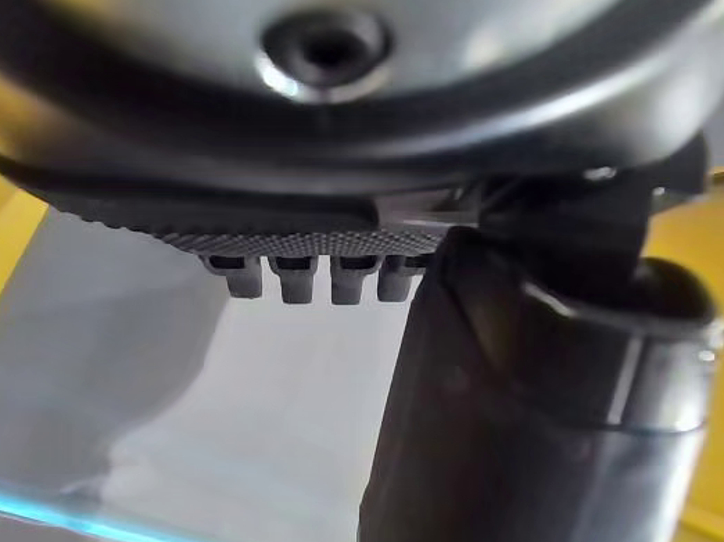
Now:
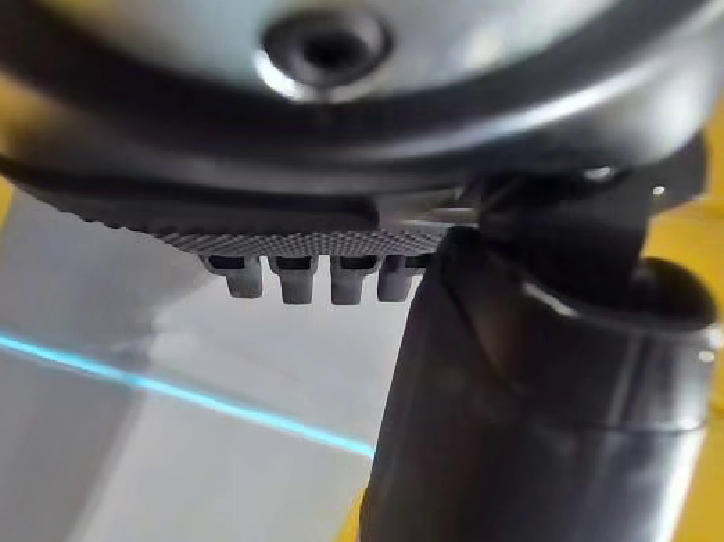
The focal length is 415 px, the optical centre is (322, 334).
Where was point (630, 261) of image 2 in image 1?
on the gripper
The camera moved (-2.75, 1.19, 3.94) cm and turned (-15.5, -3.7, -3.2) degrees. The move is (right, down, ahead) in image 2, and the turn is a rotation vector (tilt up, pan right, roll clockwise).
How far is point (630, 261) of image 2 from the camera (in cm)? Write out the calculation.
Match in image 1: it moves with the camera, so can't triangulate
Depth by eye ≈ 5.1 cm
